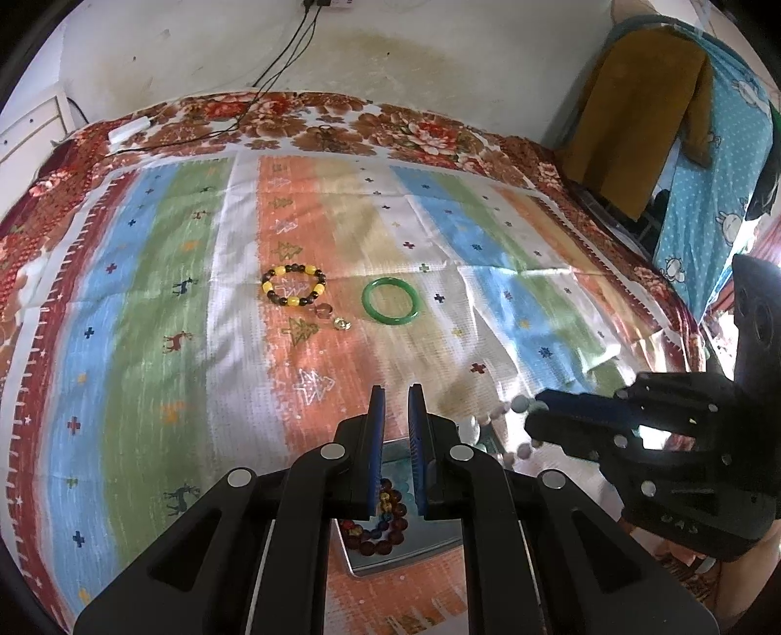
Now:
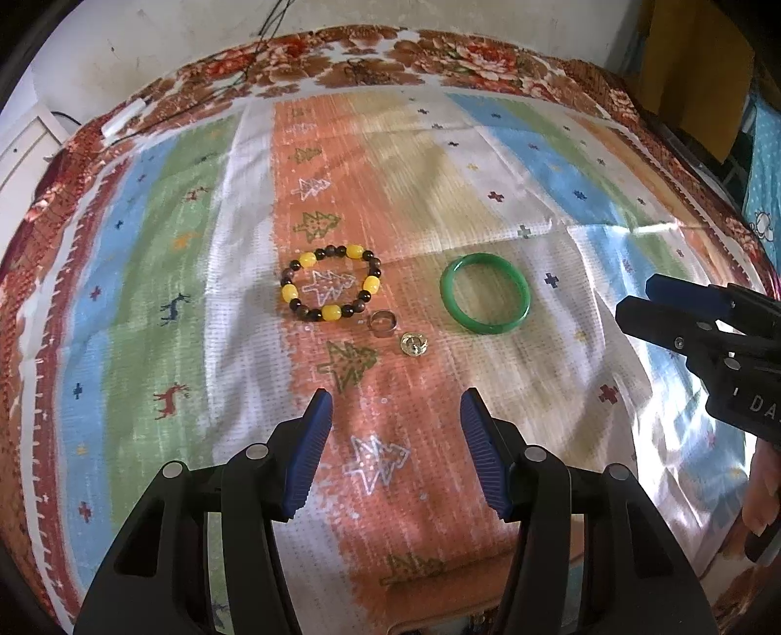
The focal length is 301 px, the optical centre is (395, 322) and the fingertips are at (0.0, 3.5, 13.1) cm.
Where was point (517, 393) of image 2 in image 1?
[407, 359]
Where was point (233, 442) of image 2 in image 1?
[222, 368]
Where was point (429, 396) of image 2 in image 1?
[349, 353]
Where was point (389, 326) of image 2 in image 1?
[327, 313]
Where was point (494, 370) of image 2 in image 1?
[392, 344]
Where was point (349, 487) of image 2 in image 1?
[296, 398]
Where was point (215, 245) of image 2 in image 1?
[216, 253]
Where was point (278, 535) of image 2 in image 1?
[247, 425]
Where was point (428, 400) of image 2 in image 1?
[348, 355]
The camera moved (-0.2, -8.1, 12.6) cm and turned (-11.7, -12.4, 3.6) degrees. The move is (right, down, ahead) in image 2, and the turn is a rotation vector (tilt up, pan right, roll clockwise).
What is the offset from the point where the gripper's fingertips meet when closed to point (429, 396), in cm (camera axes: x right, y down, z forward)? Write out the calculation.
In image 1: (349, 353)
Lens distortion: small
Corrected for the turn = (349, 353) rotated by (11.7, 12.4, -3.6) degrees = (415, 292)
Shift in y = 292 - 396 = -104 px
Pixels from centre = 292 - 322 = -30 px
Depth = (focal length × move down - pixels from centre × move ahead) / shift = (301 × (-8.1) - (-30) × 12.6) / (-104) = (-2438.1 - (-378)) / (-104) = -2060.1 / (-104) = 19.8 cm
Right of the camera = (x - centre x) × depth / focal length = (429 - 395) × 19.8 / 301 = 2.2 cm
Down from the camera = (y - centre y) × depth / focal length = (396 - 322) × 19.8 / 301 = 4.9 cm
From the fingertips = (right, down, depth) - fingertips = (2.2, 4.9, 19.8) - (0.0, 3.5, 13.1) = (2.2, 1.4, 6.7) cm
Would closing now pinch that exact spot? no
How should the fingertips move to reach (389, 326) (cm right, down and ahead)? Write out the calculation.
In image 1: (327, 313)
Lens distortion: small
Corrected for the turn = (327, 313) rotated by (11.7, 12.4, -3.6) degrees = (390, 253)
Shift in y = 253 - 326 = -73 px
Pixels from centre = 253 - 322 = -69 px
Depth = (focal length × move down - pixels from centre × move ahead) / shift = (301 × (-8.1) - (-69) × 12.6) / (-73) = (-2438.1 - (-869.4)) / (-73) = -1568.7 / (-73) = 21.5 cm
Right of the camera = (x - centre x) × depth / focal length = (389 - 395) × 21.5 / 301 = -0.4 cm
Down from the camera = (y - centre y) × depth / focal length = (326 - 322) × 21.5 / 301 = 0.3 cm
From the fingertips = (right, down, depth) - fingertips = (-0.4, 0.3, 21.5) - (0.0, 3.5, 13.1) = (-0.4, -3.2, 8.4) cm
Would closing now pinch that exact spot? no
